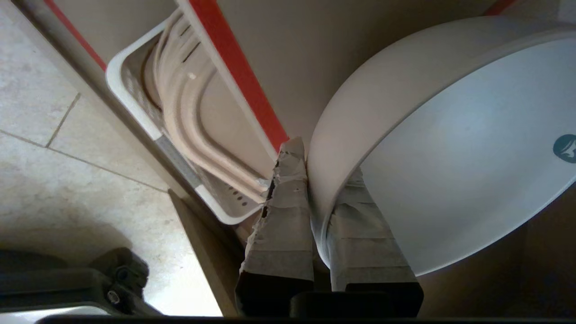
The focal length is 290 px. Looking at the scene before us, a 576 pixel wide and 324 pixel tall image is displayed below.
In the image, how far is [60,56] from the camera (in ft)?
1.224

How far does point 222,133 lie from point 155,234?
0.518m

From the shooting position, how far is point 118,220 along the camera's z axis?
59.2 centimetres

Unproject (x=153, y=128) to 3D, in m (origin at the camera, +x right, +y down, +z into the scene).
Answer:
(-0.146, -0.040, 0.311)

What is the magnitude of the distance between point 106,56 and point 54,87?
122 millimetres

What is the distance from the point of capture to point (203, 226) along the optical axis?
0.516 m

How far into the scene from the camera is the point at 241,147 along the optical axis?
23.8 centimetres

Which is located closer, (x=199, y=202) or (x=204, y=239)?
(x=204, y=239)

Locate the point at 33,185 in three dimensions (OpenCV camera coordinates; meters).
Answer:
(-0.440, 0.035, 0.496)

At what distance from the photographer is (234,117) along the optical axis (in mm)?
224

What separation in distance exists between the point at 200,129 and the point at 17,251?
1.745 ft

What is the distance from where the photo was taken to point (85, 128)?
508 millimetres

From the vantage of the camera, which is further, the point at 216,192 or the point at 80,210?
the point at 80,210

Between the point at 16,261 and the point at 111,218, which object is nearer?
the point at 16,261

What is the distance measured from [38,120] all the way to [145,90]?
0.309m

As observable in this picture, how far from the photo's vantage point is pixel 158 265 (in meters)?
0.680

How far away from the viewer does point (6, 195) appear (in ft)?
1.579

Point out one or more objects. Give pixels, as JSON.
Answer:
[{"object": "dish", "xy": [450, 148]}]
